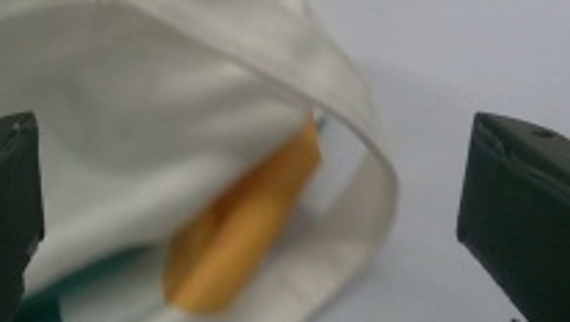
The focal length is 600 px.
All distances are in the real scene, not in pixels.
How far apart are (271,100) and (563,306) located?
13.6 centimetres

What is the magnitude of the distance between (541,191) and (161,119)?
14.6cm

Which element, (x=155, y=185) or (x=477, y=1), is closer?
(x=155, y=185)

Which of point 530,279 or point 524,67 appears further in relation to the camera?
point 524,67

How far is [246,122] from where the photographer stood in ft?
0.674

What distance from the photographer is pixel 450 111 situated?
278mm

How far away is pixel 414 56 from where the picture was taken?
0.297 m

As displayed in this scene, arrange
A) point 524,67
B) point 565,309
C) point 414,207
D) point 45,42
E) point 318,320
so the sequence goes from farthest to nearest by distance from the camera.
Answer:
point 524,67 > point 414,207 > point 318,320 > point 45,42 > point 565,309

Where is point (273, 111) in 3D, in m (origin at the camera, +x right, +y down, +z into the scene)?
(-0.004, -0.017, 0.207)

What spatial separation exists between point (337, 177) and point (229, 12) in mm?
106

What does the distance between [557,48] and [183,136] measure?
0.626 feet

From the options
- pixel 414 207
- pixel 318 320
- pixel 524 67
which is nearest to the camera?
pixel 318 320

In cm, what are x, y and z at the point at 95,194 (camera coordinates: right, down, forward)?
(-6.8, 1.2, 20.7)

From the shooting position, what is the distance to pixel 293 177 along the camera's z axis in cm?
22.1

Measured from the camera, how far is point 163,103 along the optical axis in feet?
0.672

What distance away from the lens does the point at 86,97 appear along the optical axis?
0.203 m

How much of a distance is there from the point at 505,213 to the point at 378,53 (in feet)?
0.713

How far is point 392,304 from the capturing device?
0.749ft

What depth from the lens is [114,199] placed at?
0.206 metres

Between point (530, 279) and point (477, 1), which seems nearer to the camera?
point (530, 279)

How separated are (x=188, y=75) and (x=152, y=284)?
7.7 centimetres

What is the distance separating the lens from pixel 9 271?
0.079 m

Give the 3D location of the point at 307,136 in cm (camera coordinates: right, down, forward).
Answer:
(0.7, -0.9, 22.4)
